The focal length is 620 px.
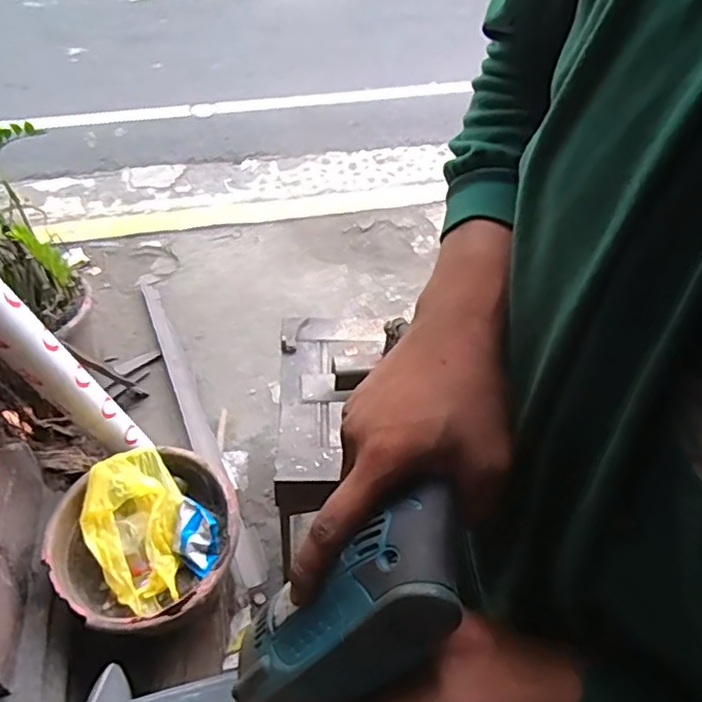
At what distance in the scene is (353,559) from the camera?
1.040 ft

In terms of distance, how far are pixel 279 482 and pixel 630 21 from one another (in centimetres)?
95.4

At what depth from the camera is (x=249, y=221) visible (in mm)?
2620

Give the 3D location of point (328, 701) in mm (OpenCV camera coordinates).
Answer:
(-12, 184, 324)

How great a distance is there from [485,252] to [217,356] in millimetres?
1700

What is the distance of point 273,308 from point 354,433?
6.222ft

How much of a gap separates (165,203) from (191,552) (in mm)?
1915

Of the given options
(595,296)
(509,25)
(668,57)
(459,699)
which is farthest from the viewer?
(509,25)

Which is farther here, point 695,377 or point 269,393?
point 269,393

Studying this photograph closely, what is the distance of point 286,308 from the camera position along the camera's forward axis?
220.3 centimetres

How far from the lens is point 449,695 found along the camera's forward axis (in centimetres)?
31.5

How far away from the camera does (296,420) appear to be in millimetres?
1174

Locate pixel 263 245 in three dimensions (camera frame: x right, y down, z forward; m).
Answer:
(-0.346, -0.420, 2.451)

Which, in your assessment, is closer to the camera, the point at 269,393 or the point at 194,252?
the point at 269,393

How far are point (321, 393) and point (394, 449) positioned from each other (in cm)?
92.1

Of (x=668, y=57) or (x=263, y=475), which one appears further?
(x=263, y=475)

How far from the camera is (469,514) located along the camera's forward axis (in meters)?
0.33

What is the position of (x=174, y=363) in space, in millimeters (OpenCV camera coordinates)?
(-545, 40, 1914)

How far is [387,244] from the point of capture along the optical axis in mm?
2500

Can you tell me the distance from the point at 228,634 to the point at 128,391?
0.78m

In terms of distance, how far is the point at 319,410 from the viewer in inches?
47.32

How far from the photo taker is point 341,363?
1186 millimetres

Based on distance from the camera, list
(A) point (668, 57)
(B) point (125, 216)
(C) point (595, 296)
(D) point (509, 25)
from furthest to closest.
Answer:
(B) point (125, 216)
(D) point (509, 25)
(C) point (595, 296)
(A) point (668, 57)
